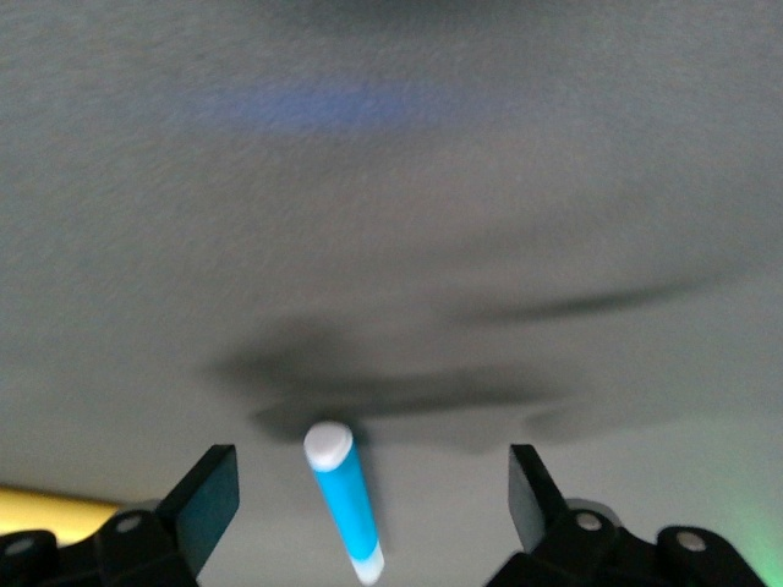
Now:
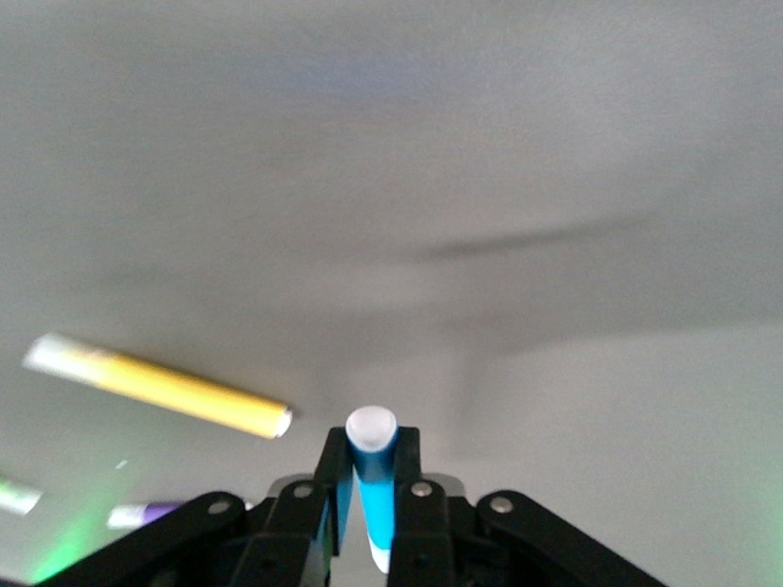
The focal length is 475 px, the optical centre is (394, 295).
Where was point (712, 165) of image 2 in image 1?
[700, 273]
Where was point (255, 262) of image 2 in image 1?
[89, 387]
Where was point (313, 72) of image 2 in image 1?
[92, 161]
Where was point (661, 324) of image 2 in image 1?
[629, 435]
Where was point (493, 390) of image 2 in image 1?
[430, 498]
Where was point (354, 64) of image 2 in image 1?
[153, 148]
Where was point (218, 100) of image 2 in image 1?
out of view
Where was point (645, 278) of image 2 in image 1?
[609, 393]
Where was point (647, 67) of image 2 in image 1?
[610, 152]
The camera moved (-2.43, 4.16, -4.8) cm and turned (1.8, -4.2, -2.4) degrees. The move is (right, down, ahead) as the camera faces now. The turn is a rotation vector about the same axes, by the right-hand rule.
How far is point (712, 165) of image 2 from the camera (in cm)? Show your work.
Same point in image 1: (700, 273)
Lens distortion: small
Without the rotation = (700, 273) rotated by (-1.8, 4.2, 2.4) degrees = (752, 301)
Disparity in y = 301 - 165 = 136 px
Pixels from centre = 301 - 295 = 6 px
Depth = (focal length · move down - pixels from centre · move ahead) / disparity = (475 · 4.16 - 6 · (-4.8)) / 136 = (1976 - (-28.8)) / 136 = 2004.8 / 136 = 14.7 cm
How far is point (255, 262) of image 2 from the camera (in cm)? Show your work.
Same point in image 1: (89, 387)
Lens distortion: small
Without the rotation = (89, 387) rotated by (-1.8, 4.2, 2.4) degrees = (131, 387)
Disparity in y = 387 - 262 = 125 px
Pixels from centre = 387 - 295 = 92 px
Depth = (focal length · move down - pixels from centre · move ahead) / disparity = (475 · 4.16 - 92 · (-4.8)) / 125 = (1976 - (-441.6)) / 125 = 2417.6 / 125 = 19.3 cm
